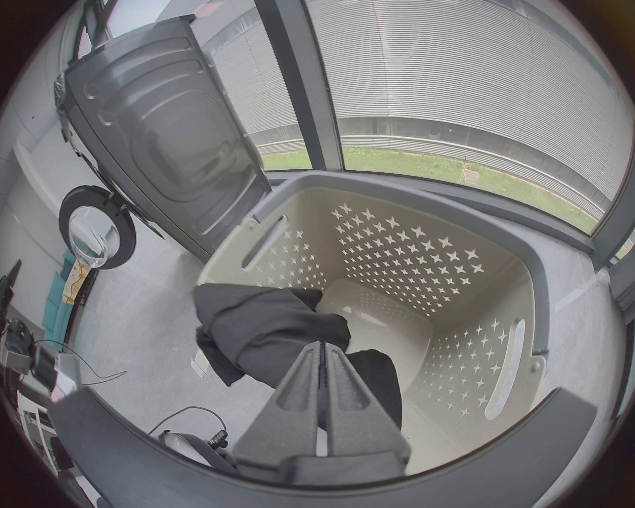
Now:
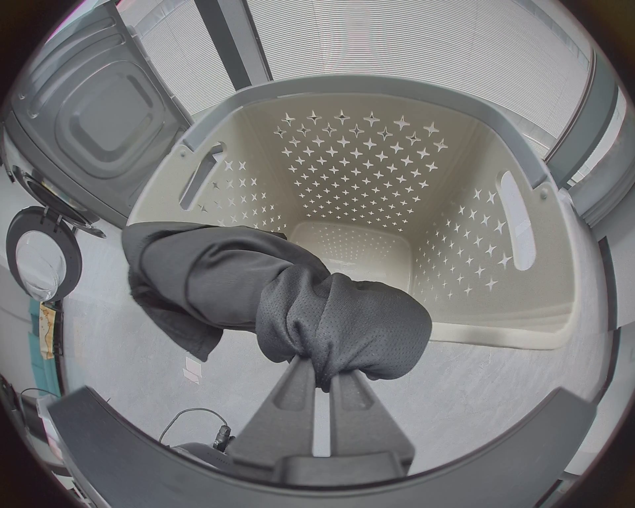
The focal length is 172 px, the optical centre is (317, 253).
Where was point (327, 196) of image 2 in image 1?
[368, 270]
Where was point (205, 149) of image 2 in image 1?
[270, 222]
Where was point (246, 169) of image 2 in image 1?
[302, 237]
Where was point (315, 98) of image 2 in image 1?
[372, 200]
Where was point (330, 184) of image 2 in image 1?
[372, 263]
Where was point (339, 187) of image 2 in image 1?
[380, 268]
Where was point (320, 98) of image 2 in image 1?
[377, 202]
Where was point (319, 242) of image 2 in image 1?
[352, 301]
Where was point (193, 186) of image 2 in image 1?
[255, 252]
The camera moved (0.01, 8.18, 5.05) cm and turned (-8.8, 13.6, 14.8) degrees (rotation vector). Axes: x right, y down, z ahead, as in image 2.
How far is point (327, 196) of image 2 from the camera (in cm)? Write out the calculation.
Match in image 1: (368, 270)
Lens distortion: small
With the camera's turn undone = (368, 270) rotated by (8.8, -13.6, -14.8) degrees = (325, 236)
Disparity in y = 236 - 196 = 40 px
Pixels from centre = 236 - 253 = -17 px
Depth = (focal length × move down - pixels from centre × move ahead) / disparity = (172 × 8.18 - (-17) × 5.05) / 40 = (1406.96 - (-85.85)) / 40 = 1492.81 / 40 = 37.3 cm
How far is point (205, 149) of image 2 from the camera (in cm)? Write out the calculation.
Match in image 1: (270, 222)
Lens distortion: too large to triangulate
Depth ≈ 18.5 cm
